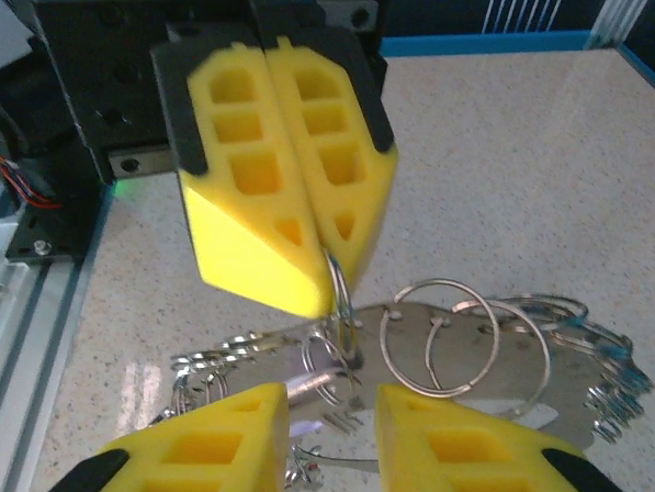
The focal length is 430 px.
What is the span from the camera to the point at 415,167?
0.486 meters

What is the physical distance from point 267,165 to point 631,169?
0.541 m

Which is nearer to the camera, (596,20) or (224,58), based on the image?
(224,58)

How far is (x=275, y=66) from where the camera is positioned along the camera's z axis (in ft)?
0.344

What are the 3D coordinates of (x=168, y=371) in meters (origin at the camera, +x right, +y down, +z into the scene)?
(-0.125, 0.099, 0.336)

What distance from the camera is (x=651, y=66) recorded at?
2.140 ft

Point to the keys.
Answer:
(324, 394)

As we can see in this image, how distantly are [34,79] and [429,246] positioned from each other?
36.7cm

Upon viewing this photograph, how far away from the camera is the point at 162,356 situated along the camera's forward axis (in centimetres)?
34.4

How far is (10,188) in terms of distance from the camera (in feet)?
1.442

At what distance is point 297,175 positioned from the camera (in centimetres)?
9.3

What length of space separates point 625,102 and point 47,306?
2.365 feet

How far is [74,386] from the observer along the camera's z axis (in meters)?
0.328

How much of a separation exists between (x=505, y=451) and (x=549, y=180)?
48.0 centimetres

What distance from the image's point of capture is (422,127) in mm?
533

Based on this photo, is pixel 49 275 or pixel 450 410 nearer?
pixel 450 410

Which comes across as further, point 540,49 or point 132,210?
point 540,49

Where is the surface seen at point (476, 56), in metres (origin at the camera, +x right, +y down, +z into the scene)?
(0.224, -0.285, 0.643)
